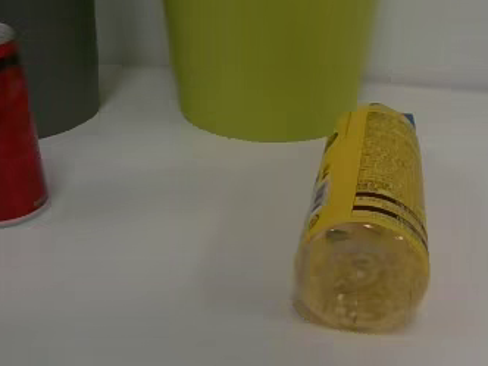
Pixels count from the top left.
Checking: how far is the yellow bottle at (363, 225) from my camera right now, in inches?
About 9.8 inches.

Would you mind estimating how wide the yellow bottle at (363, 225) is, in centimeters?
About 5.7 centimeters.

